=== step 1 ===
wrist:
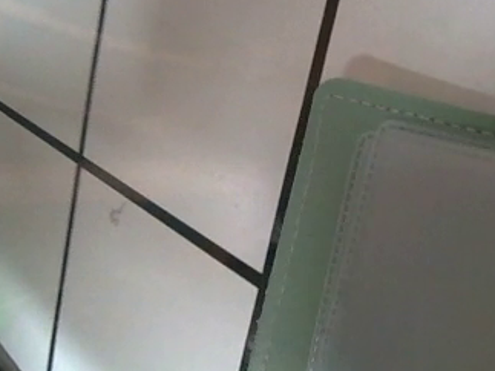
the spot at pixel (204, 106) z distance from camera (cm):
16.5
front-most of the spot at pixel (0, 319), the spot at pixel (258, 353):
spot at pixel (258, 353)
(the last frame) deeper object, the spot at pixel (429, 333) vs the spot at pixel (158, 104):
spot at pixel (158, 104)
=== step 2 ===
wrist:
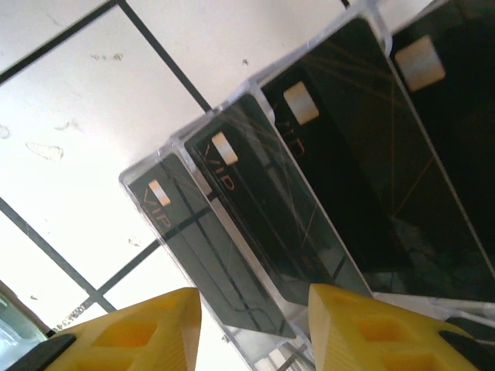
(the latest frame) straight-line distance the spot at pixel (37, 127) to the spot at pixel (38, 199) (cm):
3.2
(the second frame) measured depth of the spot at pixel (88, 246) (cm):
14.4
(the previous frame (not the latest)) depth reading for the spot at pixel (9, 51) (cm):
26.4
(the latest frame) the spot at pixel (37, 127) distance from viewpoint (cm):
13.7
